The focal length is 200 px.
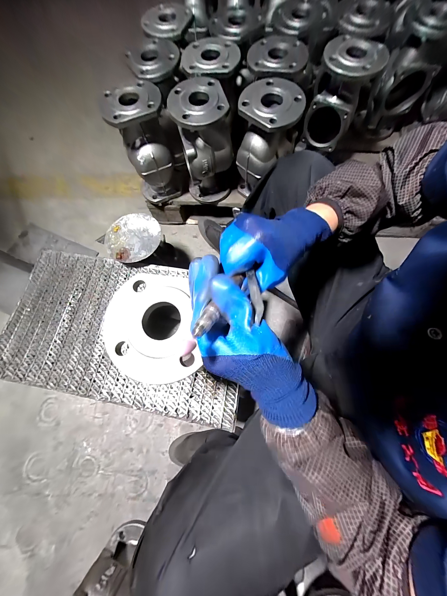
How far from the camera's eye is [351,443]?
7.83 inches

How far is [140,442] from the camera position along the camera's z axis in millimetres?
648

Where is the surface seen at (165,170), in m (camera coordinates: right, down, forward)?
(-0.184, -0.406, 0.627)

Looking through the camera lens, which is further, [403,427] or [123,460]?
[123,460]

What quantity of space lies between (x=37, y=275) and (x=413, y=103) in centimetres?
136.0

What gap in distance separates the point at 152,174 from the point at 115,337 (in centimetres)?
58.3

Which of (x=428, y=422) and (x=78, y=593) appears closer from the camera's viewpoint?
(x=428, y=422)

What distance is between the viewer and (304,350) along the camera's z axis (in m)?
0.48

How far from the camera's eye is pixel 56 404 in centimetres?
69.3

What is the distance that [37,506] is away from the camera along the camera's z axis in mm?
603

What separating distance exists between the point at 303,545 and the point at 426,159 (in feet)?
1.56

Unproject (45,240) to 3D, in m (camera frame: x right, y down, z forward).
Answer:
(-0.771, -0.249, 0.852)

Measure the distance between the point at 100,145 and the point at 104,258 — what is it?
75.9cm

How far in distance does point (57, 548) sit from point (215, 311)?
3.133 feet

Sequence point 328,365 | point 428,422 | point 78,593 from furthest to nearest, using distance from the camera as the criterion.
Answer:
point 78,593 → point 328,365 → point 428,422

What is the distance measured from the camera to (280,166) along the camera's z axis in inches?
15.96

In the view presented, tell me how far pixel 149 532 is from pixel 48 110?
1.57m

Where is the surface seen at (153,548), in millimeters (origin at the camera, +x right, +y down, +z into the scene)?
(-80, 287, 226)

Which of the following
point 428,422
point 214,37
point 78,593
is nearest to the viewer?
point 428,422

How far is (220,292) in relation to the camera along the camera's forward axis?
169 mm

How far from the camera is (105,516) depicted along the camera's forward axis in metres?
0.59

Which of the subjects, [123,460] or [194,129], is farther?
[123,460]

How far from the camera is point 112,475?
2.056 feet
